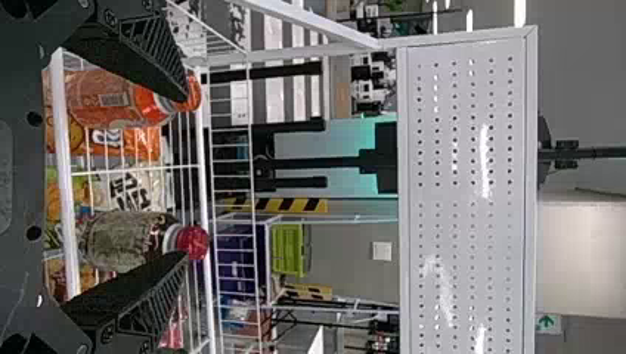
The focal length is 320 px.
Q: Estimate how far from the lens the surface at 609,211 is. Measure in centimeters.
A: 180.3 centimetres
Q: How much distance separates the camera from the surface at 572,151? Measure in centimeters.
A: 119.1 centimetres
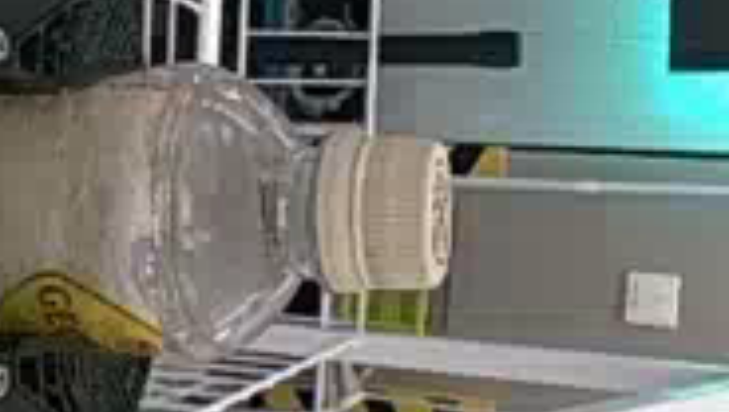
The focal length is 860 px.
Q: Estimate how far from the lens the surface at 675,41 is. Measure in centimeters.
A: 135.4 centimetres
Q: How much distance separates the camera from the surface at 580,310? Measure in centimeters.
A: 202.4 centimetres
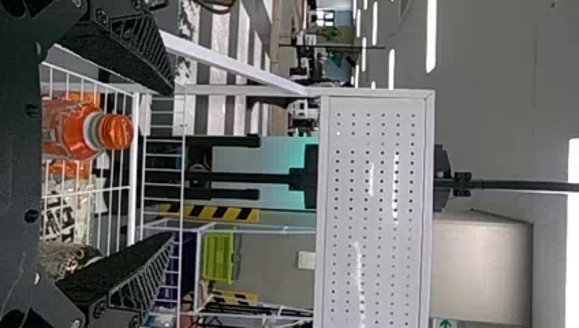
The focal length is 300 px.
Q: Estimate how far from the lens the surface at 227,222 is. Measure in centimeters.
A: 214.4 centimetres
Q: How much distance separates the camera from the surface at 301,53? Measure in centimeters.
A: 860.6 centimetres
